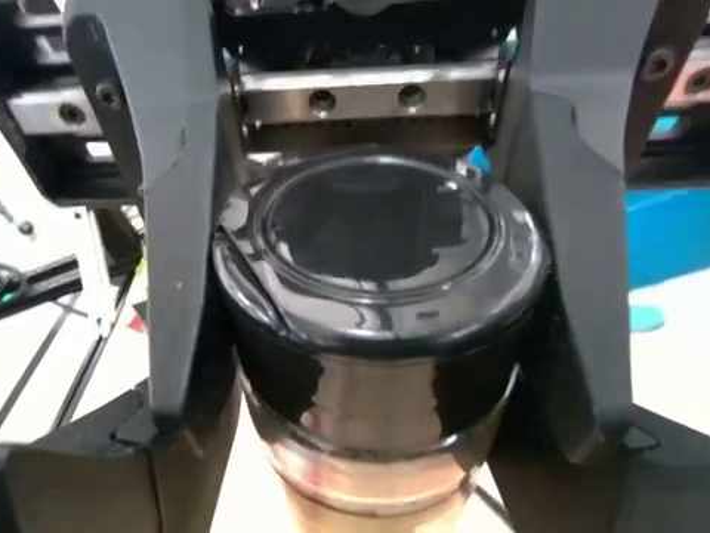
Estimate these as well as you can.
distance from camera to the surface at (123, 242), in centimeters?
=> Around 51.7 centimetres.
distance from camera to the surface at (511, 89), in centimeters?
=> Around 8.7 centimetres.
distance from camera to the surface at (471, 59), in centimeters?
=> Around 10.4 centimetres.
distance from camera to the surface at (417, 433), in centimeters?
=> Around 6.5 centimetres.
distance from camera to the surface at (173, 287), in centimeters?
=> Around 6.3 centimetres.
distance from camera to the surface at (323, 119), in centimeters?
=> Around 9.9 centimetres.
